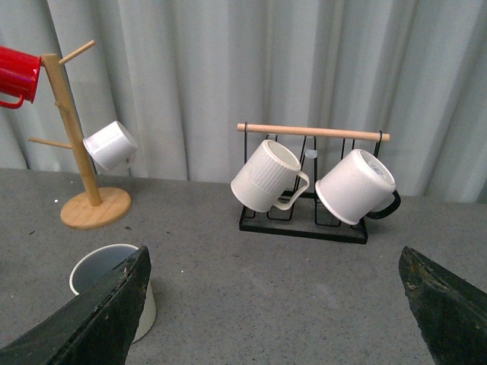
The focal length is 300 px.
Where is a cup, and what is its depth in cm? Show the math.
Pixel: (271, 170)
Edge pixels: (250, 207), (293, 154)
Apparent span = √((293 − 250)² + (207 − 154)²) = 68 px
True span ≈ 11.4 cm
Depth = focal length × true span ÷ apparent span = 300 × 11.4 ÷ 68 = 50.3 cm
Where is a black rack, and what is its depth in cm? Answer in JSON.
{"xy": [308, 220], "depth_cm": 57.3}
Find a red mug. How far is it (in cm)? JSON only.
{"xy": [19, 68], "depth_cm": 42.4}
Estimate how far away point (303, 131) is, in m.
0.512
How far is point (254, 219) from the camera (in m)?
0.572
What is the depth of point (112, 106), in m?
0.640
